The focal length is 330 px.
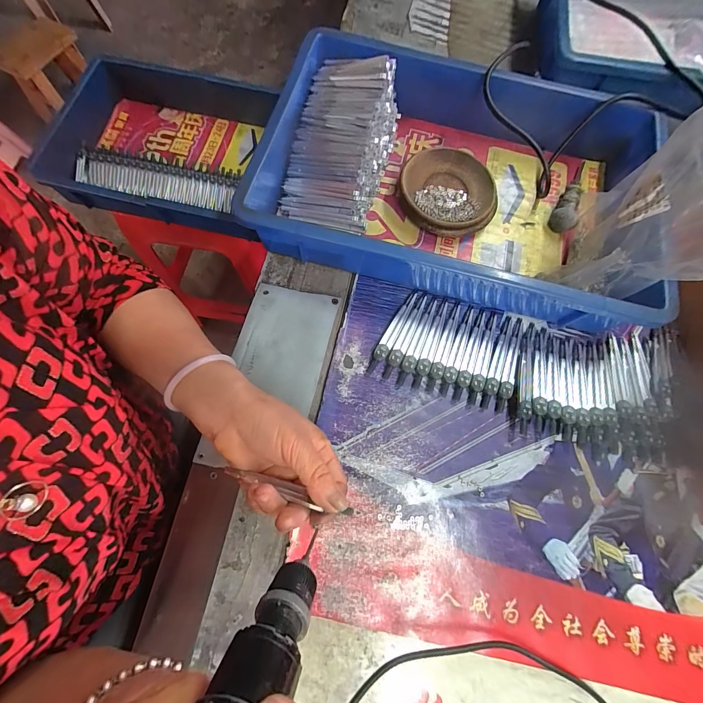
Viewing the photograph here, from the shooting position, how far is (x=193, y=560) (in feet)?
0.991

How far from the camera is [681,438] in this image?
0.337 meters

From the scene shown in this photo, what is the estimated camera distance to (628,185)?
35.9 cm

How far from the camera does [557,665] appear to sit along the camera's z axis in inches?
11.05

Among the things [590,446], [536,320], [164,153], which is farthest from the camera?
[164,153]

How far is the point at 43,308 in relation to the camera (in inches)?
8.76

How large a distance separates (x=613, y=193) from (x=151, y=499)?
1.893 feet

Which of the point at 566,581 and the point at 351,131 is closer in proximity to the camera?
the point at 566,581

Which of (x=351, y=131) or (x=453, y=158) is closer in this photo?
(x=351, y=131)

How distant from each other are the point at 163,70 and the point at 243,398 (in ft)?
2.250

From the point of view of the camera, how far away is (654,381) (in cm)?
34.7

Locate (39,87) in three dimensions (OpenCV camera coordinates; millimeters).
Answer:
(-993, -839, 1043)

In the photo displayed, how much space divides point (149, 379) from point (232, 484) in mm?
126

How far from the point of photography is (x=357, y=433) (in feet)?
1.096

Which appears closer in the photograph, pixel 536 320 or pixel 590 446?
pixel 590 446

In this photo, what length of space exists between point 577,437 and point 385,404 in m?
0.200

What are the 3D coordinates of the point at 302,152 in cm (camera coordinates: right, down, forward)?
(-5.6, -22.8, 37.5)

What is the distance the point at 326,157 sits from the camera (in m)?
0.365

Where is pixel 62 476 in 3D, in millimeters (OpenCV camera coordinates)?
(-186, 80, 210)

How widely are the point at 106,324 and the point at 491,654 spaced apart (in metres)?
0.445

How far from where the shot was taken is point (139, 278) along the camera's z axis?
313 mm

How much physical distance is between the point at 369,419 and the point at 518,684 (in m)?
0.252

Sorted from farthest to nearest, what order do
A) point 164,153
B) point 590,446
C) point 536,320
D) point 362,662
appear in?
point 164,153
point 536,320
point 590,446
point 362,662
